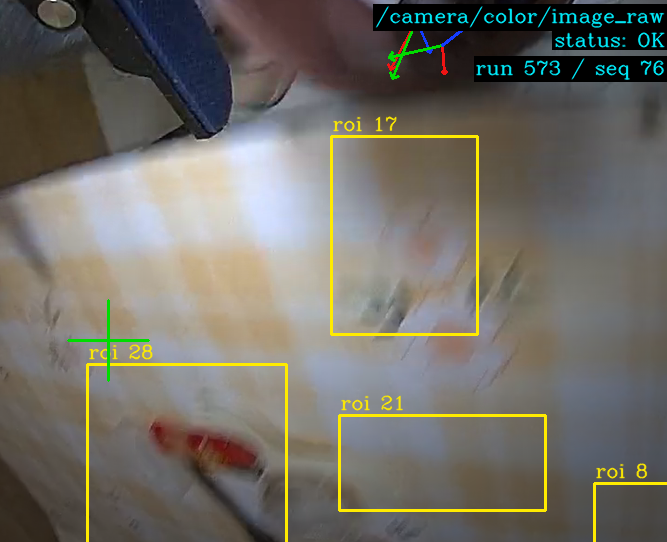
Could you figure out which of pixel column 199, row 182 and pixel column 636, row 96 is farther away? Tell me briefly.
Pixel column 199, row 182, it's more distant.
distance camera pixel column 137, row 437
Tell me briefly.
The camera is 36.8 cm from pixel column 137, row 437.
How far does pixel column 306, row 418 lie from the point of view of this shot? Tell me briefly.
About 25.6 cm.
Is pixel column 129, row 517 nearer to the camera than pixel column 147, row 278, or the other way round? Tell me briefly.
Pixel column 147, row 278 is the nearer one.
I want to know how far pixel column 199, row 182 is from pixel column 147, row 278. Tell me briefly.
It comes to 7.1 cm.
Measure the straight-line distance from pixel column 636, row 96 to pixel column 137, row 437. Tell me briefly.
Roughly 36.0 cm.
